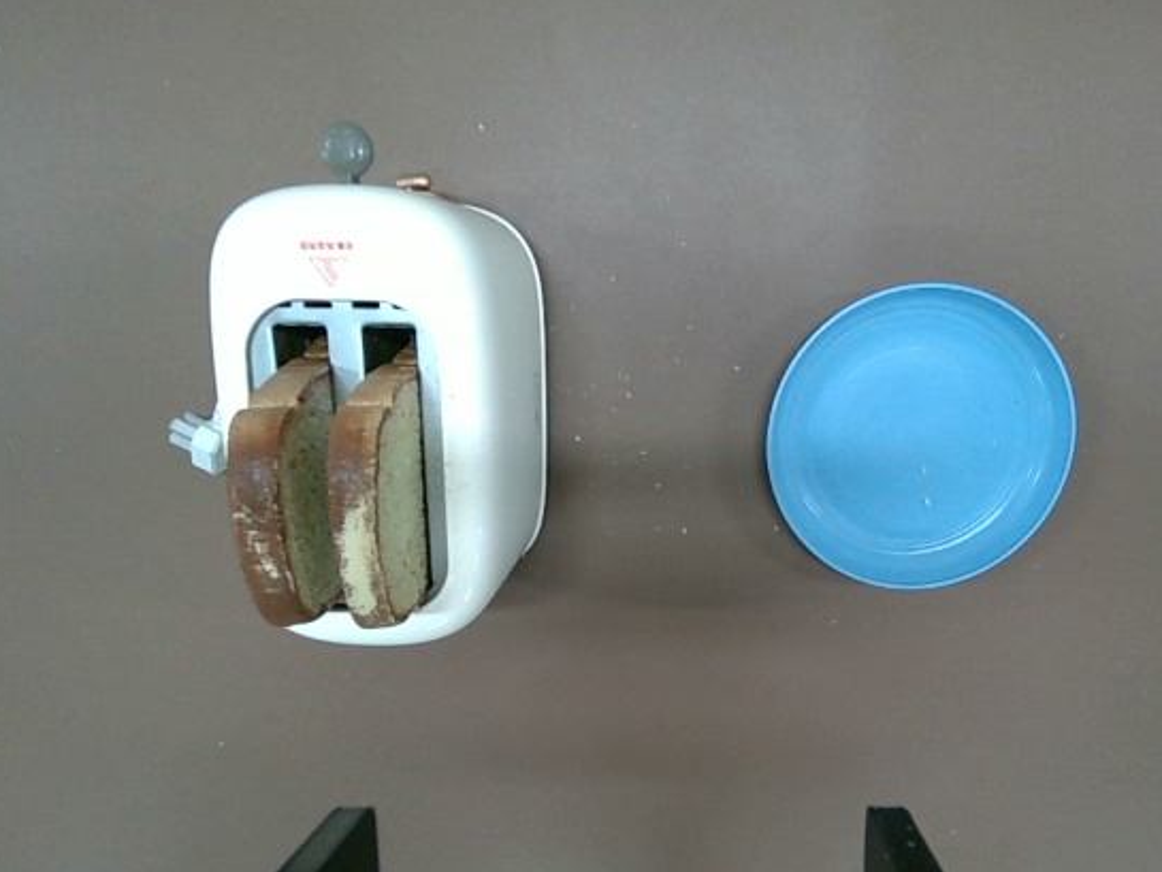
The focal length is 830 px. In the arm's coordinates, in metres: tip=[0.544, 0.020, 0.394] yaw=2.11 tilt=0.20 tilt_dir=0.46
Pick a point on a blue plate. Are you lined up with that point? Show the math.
Blue plate: at (922, 423)
Where the gripper would land: (670, 432)
Gap right in the image ~ 0.166 m
Gap up in the image ~ 0.005 m
Image right, in the arm's axes = (cos(yaw), sin(yaw)) = (cos(2.11), sin(2.11)) = (-0.513, 0.858)
Image up, in the arm's axes = (-sin(yaw), cos(yaw)) = (-0.858, -0.513)
Move = gap right * image right + gap up * image up = 0.166 * (-0.513, 0.858) + 0.005 * (-0.858, -0.513) = (-0.089, 0.140) m
New position = tip + move = (0.544, 0.020) + (-0.089, 0.140) = (0.455, 0.160) m
Length of the move = sqrt((-0.089)**2 + 0.140**2) = 0.166 m
Lined up (within 0.02 m)? 0.166 >= 0.02, so no
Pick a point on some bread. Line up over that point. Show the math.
Bread: at (278, 438)
Where the gripper would land: (670, 432)
Gap right in the image ~ -0.151 m
Gap up in the image ~ 0.044 m
Image right, in the arm's axes = (cos(yaw), sin(yaw)) = (cos(2.11), sin(2.11)) = (-0.513, 0.858)
Image up, in the arm's axes = (-sin(yaw), cos(yaw)) = (-0.858, -0.513)
Move = gap right * image right + gap up * image up = -0.151 * (-0.513, 0.858) + 0.044 * (-0.858, -0.513) = (0.040, -0.152) m
New position = tip + move = (0.544, 0.020) + (0.040, -0.152) = (0.584, -0.132) m
Length of the move = sqrt(0.040**2 + (-0.152)**2) = 0.157 m
Lined up before moving (within 0.02 m)? 0.157 >= 0.02, so no
